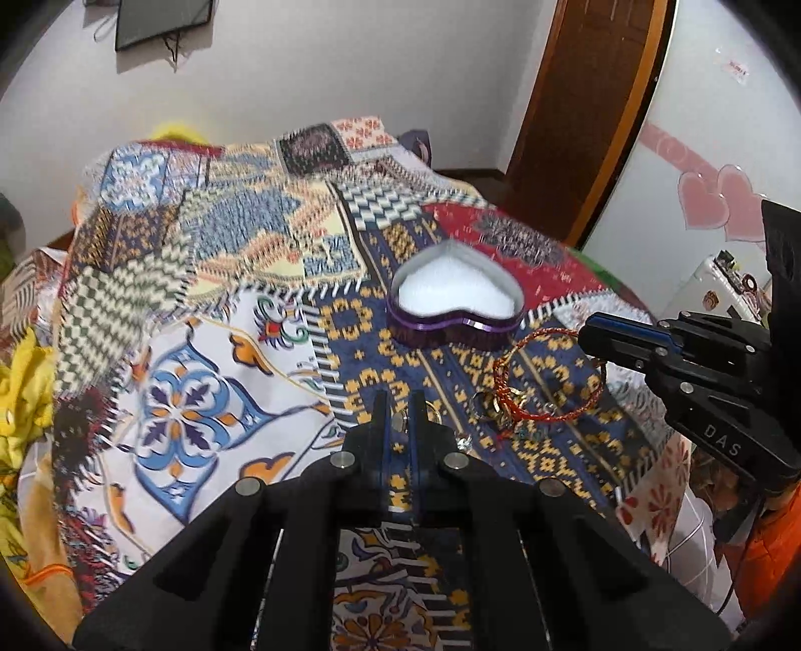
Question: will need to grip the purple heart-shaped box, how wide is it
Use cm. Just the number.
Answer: 10

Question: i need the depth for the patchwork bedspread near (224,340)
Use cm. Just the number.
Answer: 18

